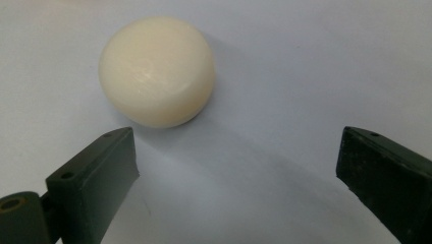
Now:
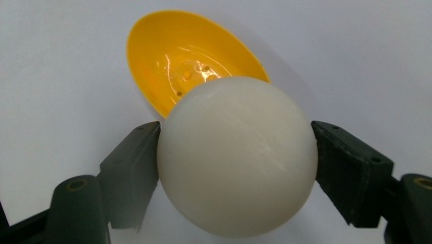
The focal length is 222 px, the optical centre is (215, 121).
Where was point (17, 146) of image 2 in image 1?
out of view
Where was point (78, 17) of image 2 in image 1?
out of view
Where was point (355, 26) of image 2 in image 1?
out of view
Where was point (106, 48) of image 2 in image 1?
out of view
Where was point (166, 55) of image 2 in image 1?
out of view
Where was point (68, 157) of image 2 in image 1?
out of view
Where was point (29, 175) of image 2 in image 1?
out of view
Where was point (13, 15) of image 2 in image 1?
out of view
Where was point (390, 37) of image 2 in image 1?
out of view
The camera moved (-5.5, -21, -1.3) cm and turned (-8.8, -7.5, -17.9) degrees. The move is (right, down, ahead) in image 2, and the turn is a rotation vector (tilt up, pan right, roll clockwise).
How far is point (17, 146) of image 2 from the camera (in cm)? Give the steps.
Match in image 1: out of view, so can't triangulate
Depth by eye ≈ 22.2 cm
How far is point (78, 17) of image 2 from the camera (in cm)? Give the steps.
Match in image 1: out of view, so can't triangulate
Depth by eye ≈ 24.5 cm
